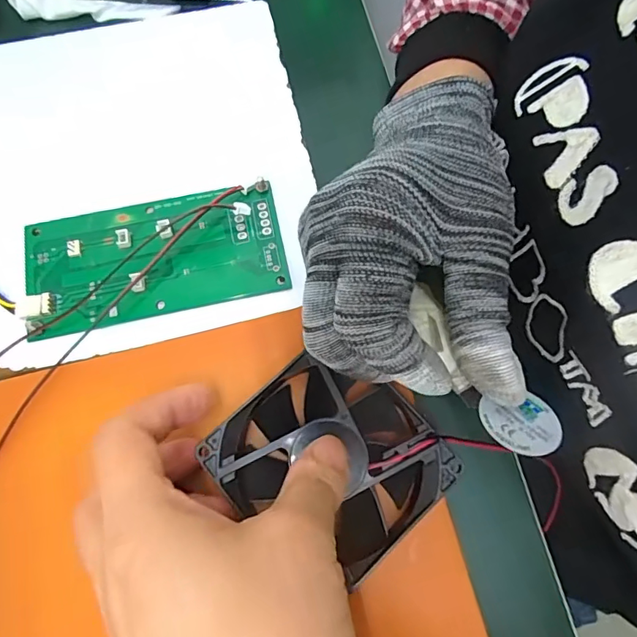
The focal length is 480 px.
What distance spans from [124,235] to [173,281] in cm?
3.6

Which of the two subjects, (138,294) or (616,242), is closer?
(616,242)

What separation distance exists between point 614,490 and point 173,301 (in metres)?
0.207

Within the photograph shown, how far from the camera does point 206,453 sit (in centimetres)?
20.4

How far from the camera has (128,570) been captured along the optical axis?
0.140m

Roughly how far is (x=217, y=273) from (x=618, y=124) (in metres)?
0.187

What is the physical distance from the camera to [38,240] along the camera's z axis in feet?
0.834

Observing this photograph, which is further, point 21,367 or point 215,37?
point 215,37

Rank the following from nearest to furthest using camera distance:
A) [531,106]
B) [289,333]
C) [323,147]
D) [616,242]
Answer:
[616,242] < [531,106] < [289,333] < [323,147]

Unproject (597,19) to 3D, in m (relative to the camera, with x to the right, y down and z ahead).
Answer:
(0.105, -0.114, 0.173)

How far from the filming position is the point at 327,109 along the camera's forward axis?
1.795ft

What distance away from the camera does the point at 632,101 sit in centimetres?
15.9

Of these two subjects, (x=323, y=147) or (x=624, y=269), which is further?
(x=323, y=147)

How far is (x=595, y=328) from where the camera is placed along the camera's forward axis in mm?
175

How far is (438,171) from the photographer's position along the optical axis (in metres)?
0.172

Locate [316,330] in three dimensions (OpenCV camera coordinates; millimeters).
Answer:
(-1, 3, 174)

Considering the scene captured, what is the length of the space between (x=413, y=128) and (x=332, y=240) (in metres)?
0.067

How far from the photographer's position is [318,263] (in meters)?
0.173

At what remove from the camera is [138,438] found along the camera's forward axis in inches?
6.98

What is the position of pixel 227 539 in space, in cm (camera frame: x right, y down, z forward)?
(-2.6, 6.2, 14.4)

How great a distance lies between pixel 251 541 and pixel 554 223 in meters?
0.154

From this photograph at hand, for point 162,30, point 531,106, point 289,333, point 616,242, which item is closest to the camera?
point 616,242

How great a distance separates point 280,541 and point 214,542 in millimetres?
19
